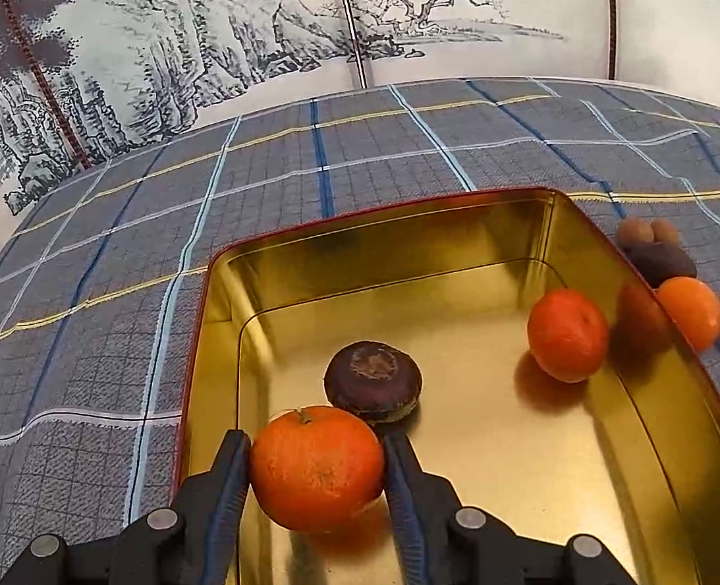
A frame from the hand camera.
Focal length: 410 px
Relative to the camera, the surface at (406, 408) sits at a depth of 15.3 cm.
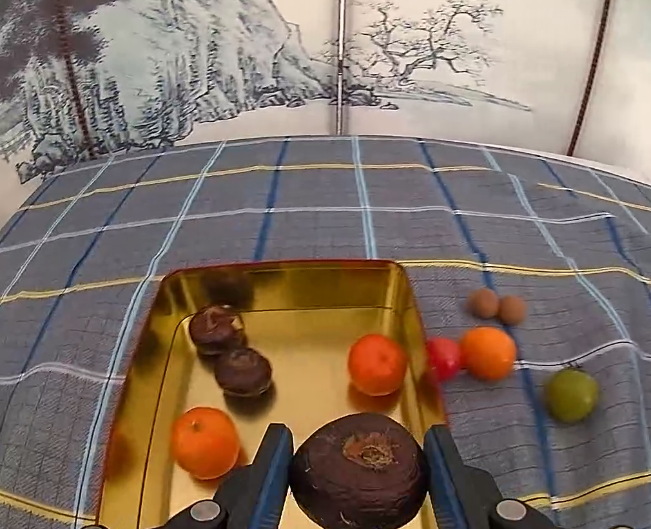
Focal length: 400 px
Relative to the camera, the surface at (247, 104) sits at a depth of 69.0 cm.
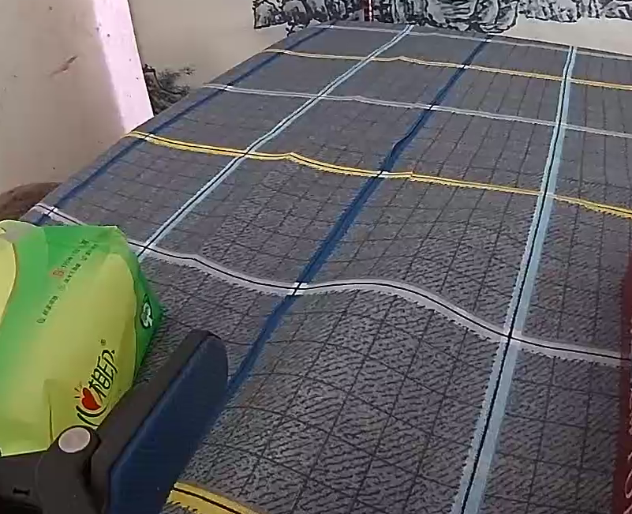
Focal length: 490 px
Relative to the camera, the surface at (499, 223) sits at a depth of 24.5 cm.
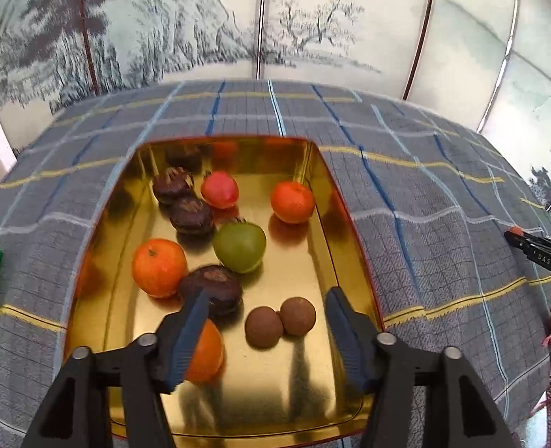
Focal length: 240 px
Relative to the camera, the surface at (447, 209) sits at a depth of 24.0 cm.
